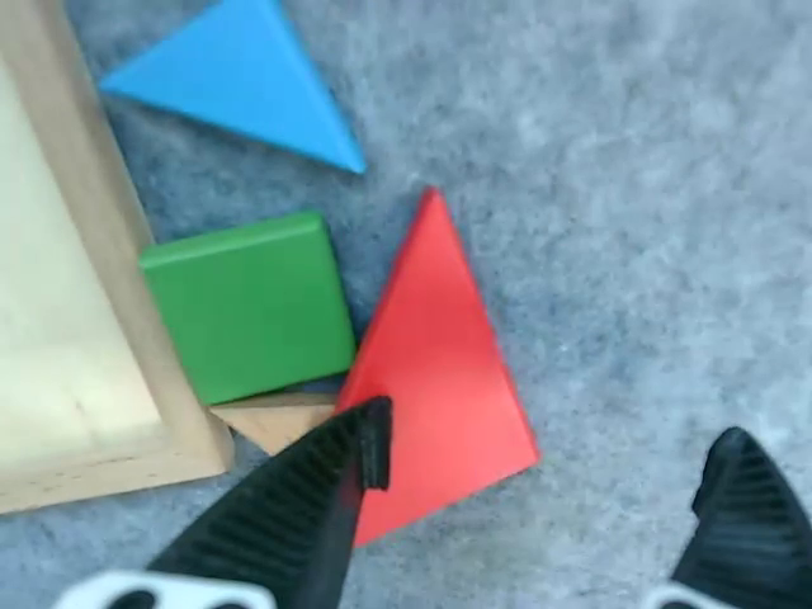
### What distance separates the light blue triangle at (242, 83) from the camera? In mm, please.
93

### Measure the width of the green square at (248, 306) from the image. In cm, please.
3.6

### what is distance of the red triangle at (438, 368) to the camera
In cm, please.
12.0

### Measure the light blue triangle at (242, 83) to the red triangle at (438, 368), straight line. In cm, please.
6.5

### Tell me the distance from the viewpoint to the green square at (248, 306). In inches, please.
4.4

